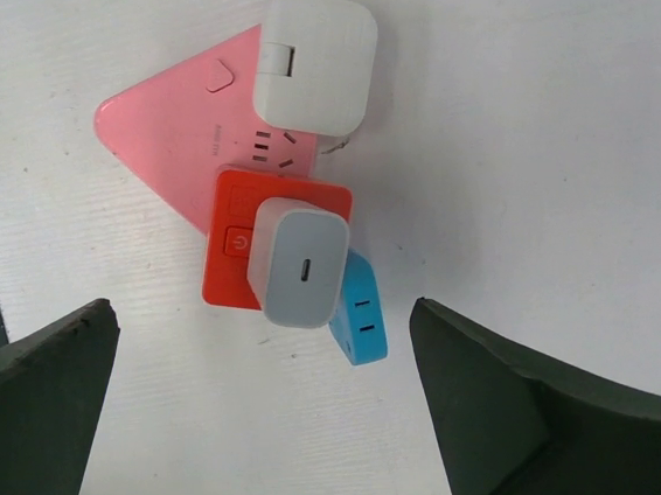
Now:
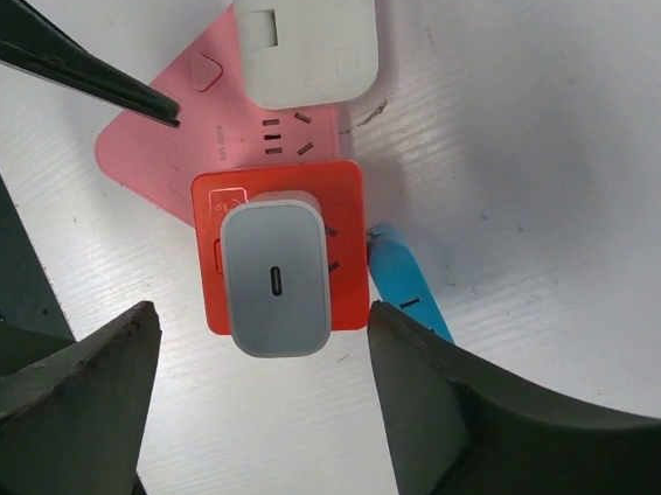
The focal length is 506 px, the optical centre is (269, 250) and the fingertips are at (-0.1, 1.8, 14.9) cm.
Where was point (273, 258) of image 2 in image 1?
[309, 252]
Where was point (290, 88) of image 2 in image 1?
[293, 113]
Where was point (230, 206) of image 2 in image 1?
[248, 201]
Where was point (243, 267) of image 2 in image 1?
[284, 255]
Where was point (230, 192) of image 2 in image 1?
[249, 189]
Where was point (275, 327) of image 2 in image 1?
[296, 306]
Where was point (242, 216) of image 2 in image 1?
[295, 217]
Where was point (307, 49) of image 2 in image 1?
[313, 87]
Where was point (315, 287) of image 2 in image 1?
[334, 279]
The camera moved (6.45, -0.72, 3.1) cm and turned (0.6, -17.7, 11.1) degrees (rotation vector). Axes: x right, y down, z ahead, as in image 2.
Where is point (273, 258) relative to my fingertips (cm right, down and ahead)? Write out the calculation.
Same point in image 1: (309, 252)
Lens distortion: small
Without the rotation = (309, 252) rotated by (-0.6, 17.7, -11.1) degrees = (475, 233)
Parallax in x = 475 − 273 = 202 px
Pixels from centre = 475 − 269 = 206 px
Depth = (focal length × move right − pixels from centre × move ahead) ÷ parallax = (506 × 6.45 − 206 × 3.1) ÷ 202 = (3263.7 − 638.6) ÷ 202 = 2625.1 ÷ 202 = 13.0 cm
Right of the camera = (x − centre x) × depth ÷ focal length = (273 − 269) × 13.0 ÷ 506 = 0.1 cm
Down from the camera = (y − centre y) × depth ÷ focal length = (258 − 250) × 13.0 ÷ 506 = 0.2 cm
From the fingertips = (right, down, depth) − fingertips = (0.1, 0.2, 13.0) − (-0.1, 1.8, 14.9) = (0.2, -1.6, -1.9) cm
Would closing now pinch that exact spot? no
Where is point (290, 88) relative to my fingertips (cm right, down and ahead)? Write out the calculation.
Same point in image 1: (293, 113)
Lens distortion: small
Without the rotation = (293, 113) rotated by (-0.6, 17.7, -11.1) degrees = (427, 93)
Parallax in x = 427 − 290 = 137 px
Pixels from centre = 427 − 269 = 158 px
Depth = (focal length × move right − pixels from centre × move ahead) ÷ parallax = (506 × 6.45 − 158 × 3.1) ÷ 137 = (3263.7 − 489.8) ÷ 137 = 2773.9 ÷ 137 = 20.2 cm
Right of the camera = (x − centre x) × depth ÷ focal length = (290 − 269) × 20.2 ÷ 506 = 0.8 cm
Down from the camera = (y − centre y) × depth ÷ focal length = (88 − 250) × 20.2 ÷ 506 = -6.5 cm
From the fingertips = (right, down, depth) − fingertips = (0.8, -6.5, 20.2) − (-0.1, 1.8, 14.9) = (0.9, -8.3, 5.3) cm
Would closing now pinch that exact spot? no
